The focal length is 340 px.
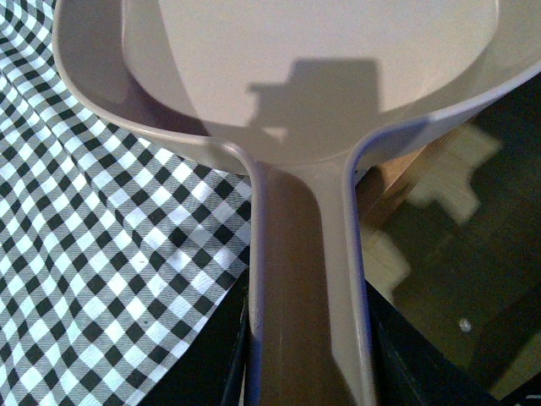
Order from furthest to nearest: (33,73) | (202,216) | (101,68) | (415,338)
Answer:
(33,73) → (202,216) → (101,68) → (415,338)

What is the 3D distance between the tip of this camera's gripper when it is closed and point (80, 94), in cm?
10.5

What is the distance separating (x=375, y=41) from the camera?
0.171 m

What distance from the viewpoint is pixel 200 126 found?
17.4cm

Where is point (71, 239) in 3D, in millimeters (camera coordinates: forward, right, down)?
(231, -137, 22)

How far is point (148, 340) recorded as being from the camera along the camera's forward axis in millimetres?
207

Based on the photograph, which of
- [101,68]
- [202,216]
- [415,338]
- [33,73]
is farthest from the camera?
[33,73]

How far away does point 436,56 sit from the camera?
165 millimetres

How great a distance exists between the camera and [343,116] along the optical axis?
16.3 centimetres

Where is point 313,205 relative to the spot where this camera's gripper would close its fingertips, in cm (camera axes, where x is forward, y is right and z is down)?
(0.3, 0.4, -2.2)

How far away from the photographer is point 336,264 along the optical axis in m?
0.088

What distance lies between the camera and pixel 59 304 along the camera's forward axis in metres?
0.224

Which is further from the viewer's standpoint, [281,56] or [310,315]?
[281,56]

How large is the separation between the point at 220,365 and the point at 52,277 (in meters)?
0.214

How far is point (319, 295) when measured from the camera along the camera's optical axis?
9.0cm

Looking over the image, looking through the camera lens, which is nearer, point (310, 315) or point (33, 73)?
point (310, 315)

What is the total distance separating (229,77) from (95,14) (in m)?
0.079

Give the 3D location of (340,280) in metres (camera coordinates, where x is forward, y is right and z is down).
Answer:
(0.085, 0.018, 0.018)

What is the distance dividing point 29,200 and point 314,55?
229 mm

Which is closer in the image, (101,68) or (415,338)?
(415,338)

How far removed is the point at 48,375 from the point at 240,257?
0.478 feet

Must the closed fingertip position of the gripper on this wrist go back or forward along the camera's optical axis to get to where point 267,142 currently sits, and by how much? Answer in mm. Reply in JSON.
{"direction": "forward", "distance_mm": 63}

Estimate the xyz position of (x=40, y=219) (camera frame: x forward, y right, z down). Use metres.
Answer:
(0.241, -0.165, 0.009)

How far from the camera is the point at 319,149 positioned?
0.159 meters

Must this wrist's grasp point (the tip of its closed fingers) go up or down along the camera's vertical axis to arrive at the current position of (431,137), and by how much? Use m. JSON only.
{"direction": "up", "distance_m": 0.044}

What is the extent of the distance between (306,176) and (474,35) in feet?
0.403

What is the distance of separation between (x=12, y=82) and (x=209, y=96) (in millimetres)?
217
